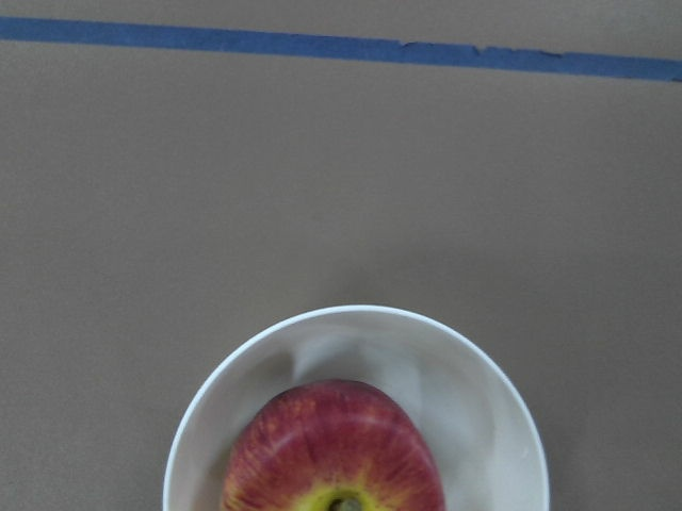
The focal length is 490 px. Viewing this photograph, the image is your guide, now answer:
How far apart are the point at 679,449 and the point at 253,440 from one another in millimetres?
173

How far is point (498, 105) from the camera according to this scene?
0.207 metres

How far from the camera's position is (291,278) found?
0.201m

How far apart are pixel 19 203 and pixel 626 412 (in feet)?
0.856

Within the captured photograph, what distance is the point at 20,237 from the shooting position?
0.656 ft

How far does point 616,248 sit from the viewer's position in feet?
0.673

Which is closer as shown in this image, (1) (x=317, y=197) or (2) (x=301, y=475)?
(2) (x=301, y=475)

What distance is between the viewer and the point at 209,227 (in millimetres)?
202

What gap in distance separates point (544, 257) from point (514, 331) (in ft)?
0.109

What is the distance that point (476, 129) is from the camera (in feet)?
0.677

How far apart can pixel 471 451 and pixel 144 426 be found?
0.419 ft

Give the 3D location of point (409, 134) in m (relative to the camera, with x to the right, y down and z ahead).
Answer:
(0.029, -0.051, 0.205)

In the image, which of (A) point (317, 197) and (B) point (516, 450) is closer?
(B) point (516, 450)

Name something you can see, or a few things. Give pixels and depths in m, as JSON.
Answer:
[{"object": "apple", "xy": [333, 452], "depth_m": 0.149}]

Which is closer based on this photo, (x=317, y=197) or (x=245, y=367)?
(x=245, y=367)

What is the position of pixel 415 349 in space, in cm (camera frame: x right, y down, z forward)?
(2.7, 3.4, 18.2)

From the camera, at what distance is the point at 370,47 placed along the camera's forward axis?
20.7 centimetres

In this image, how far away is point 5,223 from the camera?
0.200m
